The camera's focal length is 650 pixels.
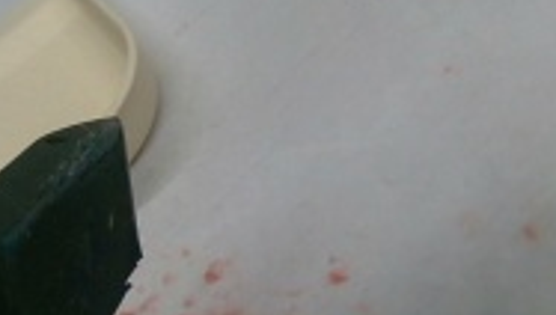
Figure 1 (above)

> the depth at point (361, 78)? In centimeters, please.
18.2 cm.
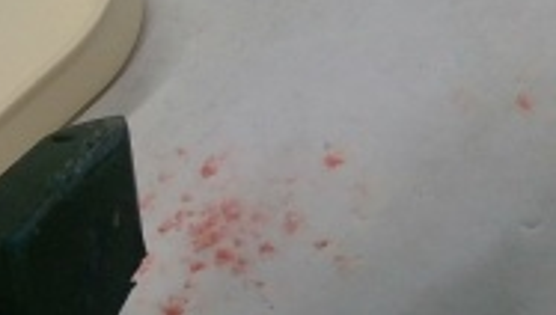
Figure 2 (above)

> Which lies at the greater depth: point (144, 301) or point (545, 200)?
Point (144, 301).
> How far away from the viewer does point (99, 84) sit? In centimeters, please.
18.7 cm.
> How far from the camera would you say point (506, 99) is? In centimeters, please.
14.5 cm.
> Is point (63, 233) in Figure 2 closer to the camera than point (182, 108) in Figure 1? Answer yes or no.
Yes.
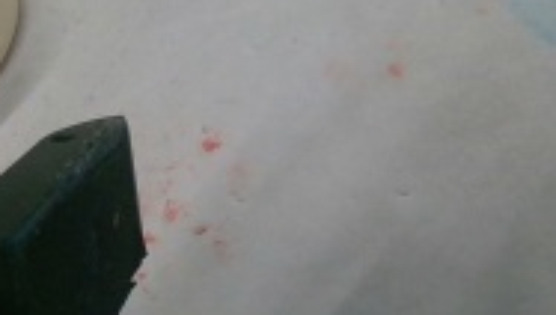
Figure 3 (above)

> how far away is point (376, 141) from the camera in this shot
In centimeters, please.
13.8 cm.
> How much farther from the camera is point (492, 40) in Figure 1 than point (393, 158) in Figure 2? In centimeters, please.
2.7 cm.
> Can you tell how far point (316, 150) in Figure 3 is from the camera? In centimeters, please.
14.3 cm.
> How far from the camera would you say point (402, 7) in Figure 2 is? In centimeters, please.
16.9 cm.
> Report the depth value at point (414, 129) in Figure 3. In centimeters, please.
13.7 cm.
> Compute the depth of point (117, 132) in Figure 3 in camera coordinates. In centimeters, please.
10.5 cm.
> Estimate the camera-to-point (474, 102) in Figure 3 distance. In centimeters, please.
13.5 cm.
